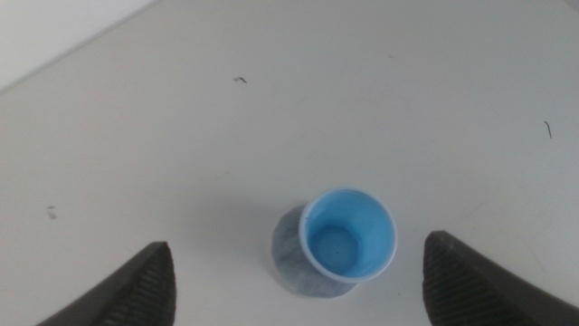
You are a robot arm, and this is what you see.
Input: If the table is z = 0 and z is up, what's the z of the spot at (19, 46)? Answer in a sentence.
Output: Measured up from the table, the spot at (19, 46) is at 54 mm.
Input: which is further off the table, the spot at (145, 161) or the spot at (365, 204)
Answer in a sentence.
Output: Of the spot at (145, 161) and the spot at (365, 204), the spot at (365, 204) is higher.
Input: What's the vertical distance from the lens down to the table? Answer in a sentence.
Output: The camera is 385 mm above the table.
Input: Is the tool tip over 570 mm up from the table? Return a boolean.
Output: False
